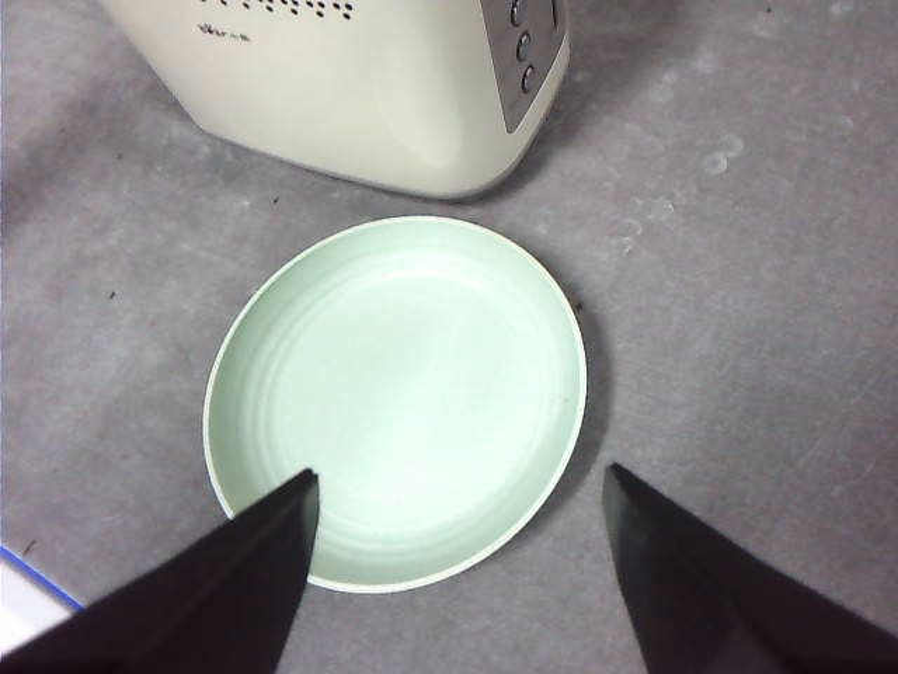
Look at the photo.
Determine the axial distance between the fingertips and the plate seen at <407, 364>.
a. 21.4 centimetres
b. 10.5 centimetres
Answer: a
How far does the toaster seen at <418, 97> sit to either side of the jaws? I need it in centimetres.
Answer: left: 2.0 centimetres
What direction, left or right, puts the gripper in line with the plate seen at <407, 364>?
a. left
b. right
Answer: a
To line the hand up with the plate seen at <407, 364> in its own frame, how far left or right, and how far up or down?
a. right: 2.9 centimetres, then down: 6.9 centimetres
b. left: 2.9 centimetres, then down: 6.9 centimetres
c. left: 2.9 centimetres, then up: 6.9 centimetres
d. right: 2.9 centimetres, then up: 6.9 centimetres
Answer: b
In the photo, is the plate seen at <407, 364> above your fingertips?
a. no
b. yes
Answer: b
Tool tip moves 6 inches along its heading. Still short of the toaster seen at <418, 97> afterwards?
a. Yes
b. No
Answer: a
